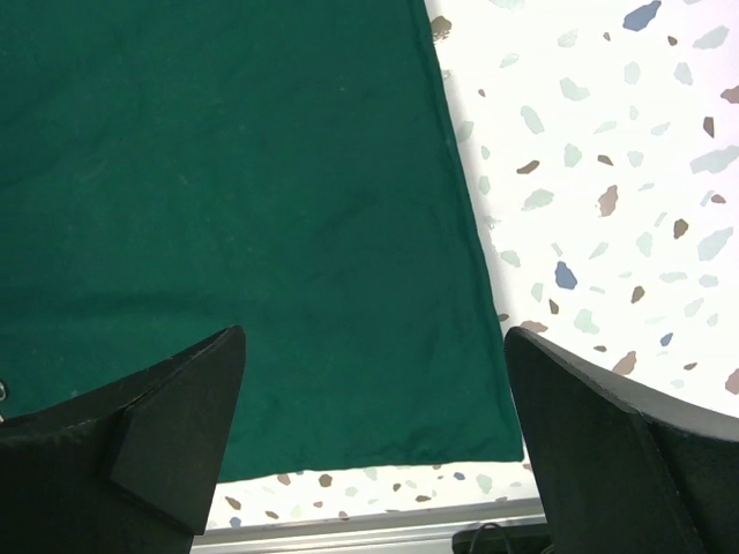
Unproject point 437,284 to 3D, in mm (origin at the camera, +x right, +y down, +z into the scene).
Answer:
(40, 0, 316)

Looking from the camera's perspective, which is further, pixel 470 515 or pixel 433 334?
pixel 470 515

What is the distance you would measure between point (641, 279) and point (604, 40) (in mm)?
149

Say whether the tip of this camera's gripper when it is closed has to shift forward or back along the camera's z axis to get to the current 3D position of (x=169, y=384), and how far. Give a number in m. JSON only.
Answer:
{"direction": "back", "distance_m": 0.053}

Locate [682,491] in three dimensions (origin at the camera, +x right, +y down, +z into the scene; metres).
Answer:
(0.043, 0.029, 0.063)

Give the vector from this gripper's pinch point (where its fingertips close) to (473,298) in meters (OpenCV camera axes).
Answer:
(0.067, -0.008, 0.165)

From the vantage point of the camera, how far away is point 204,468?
11.6 cm

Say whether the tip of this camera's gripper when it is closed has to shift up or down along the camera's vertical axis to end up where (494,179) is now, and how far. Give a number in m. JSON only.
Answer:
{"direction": "up", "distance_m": 0.084}

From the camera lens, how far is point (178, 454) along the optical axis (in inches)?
3.97

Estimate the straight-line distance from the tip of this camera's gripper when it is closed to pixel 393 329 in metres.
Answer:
0.185

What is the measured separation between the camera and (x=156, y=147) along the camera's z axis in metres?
0.311

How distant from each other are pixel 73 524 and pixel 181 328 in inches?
12.31

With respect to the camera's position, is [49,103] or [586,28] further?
[49,103]

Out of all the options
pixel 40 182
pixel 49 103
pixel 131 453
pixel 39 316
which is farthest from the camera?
pixel 39 316

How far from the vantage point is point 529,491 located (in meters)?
0.376

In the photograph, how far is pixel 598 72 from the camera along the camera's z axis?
0.847 feet

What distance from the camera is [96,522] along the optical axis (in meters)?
0.073

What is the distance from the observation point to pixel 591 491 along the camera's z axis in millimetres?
90

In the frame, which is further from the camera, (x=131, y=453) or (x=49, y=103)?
(x=49, y=103)

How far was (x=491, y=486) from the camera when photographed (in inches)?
14.96

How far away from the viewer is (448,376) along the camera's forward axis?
1.114 feet

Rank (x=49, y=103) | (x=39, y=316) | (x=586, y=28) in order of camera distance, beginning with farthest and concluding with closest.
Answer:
(x=39, y=316) > (x=49, y=103) > (x=586, y=28)

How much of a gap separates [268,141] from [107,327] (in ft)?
0.694

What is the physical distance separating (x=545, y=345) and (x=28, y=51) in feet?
1.221

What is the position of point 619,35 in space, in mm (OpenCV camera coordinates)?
(134, -139, 250)

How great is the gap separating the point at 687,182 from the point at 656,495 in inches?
10.52

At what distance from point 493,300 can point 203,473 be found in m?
0.237
